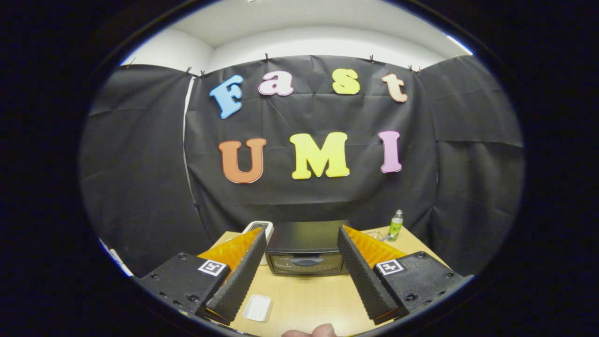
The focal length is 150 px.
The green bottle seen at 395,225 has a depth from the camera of 583 millimetres.
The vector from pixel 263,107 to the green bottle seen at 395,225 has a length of 1091 millimetres.
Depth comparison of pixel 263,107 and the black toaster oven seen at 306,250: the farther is pixel 263,107.
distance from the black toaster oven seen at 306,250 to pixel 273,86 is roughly 1070 millimetres
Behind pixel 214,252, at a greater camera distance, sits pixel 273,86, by 773 millimetres.
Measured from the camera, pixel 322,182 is 907 millimetres away.
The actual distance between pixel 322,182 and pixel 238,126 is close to 677 millimetres.
